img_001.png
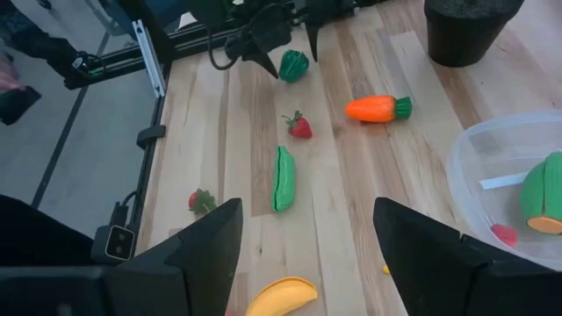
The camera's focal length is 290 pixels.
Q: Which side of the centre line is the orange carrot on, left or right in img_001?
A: Right.
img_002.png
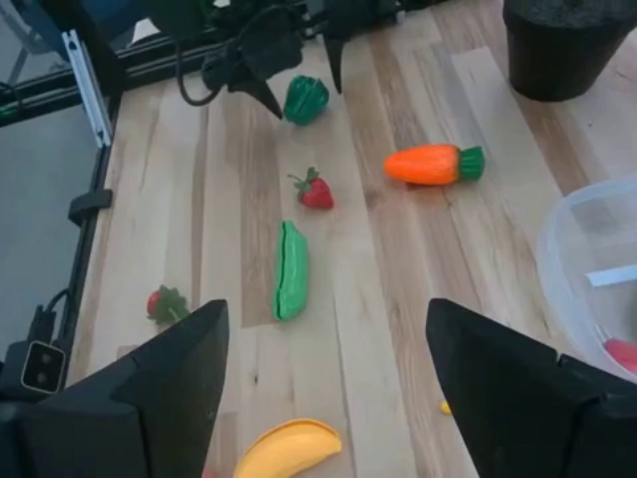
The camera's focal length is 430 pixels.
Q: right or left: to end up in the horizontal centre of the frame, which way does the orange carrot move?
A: Left.
